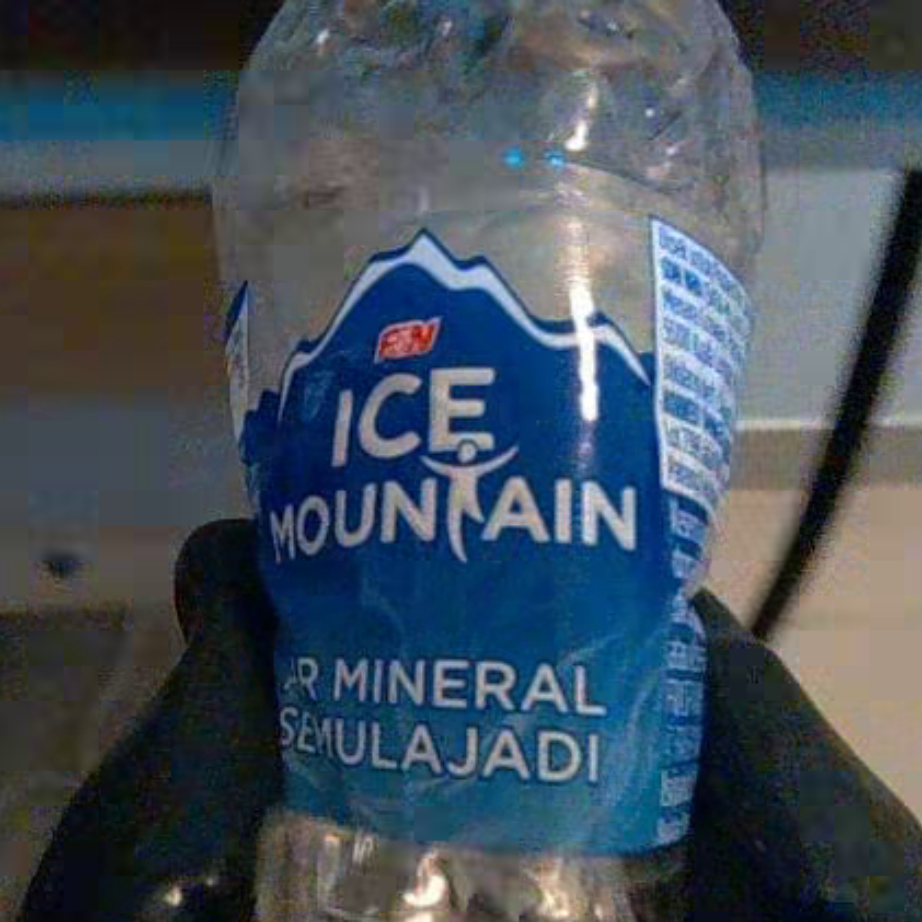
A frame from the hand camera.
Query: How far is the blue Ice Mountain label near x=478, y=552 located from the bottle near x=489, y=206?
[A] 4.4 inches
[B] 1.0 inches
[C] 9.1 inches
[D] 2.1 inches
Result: [B] 1.0 inches
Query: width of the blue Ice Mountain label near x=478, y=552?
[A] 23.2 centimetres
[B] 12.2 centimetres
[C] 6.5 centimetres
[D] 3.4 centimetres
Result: [D] 3.4 centimetres
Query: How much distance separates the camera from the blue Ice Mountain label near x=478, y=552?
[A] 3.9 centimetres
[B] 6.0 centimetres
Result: [B] 6.0 centimetres
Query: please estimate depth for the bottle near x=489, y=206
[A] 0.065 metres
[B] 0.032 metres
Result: [A] 0.065 metres
